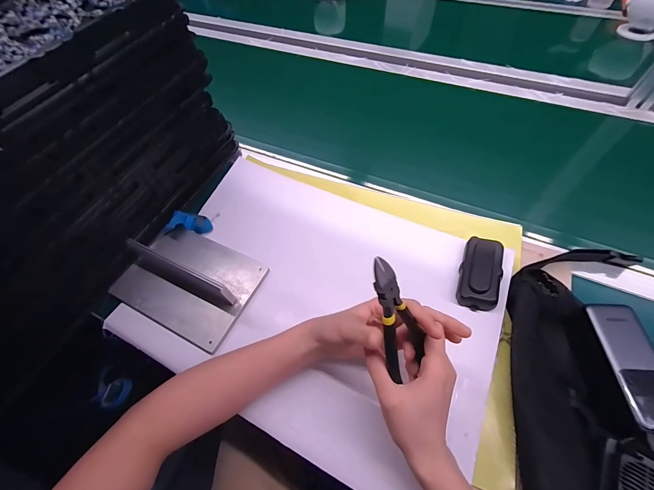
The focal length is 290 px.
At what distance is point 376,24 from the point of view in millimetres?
1136

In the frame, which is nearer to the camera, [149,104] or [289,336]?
[289,336]

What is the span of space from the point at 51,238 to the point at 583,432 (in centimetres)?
63.1

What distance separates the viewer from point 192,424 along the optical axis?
0.31m

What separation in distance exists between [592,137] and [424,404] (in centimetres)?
84.4

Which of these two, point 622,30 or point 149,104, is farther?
point 622,30

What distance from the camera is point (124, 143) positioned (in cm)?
38.4

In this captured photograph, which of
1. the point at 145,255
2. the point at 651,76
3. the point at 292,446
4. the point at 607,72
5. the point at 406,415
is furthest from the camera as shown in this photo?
the point at 607,72

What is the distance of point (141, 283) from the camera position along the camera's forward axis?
0.44 metres

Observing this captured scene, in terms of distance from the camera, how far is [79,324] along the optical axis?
42.0cm

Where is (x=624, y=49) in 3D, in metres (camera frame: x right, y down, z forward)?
(0.849, -0.559, 0.822)

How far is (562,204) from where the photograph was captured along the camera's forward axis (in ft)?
2.80

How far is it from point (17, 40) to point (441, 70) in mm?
788

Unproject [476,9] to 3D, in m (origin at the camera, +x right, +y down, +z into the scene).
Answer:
(0.585, -0.921, 1.124)

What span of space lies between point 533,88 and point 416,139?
0.30 meters

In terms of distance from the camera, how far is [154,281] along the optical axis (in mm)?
450

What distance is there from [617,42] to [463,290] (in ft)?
3.33

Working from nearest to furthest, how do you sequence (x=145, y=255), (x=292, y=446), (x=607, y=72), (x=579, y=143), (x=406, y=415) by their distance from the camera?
1. (x=406, y=415)
2. (x=292, y=446)
3. (x=145, y=255)
4. (x=579, y=143)
5. (x=607, y=72)

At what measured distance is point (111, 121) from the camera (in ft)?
1.19

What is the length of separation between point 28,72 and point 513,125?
3.115 feet

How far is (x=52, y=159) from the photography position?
1.052 feet

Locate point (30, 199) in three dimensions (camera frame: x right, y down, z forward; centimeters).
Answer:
(-32.6, -5.0, 31.7)
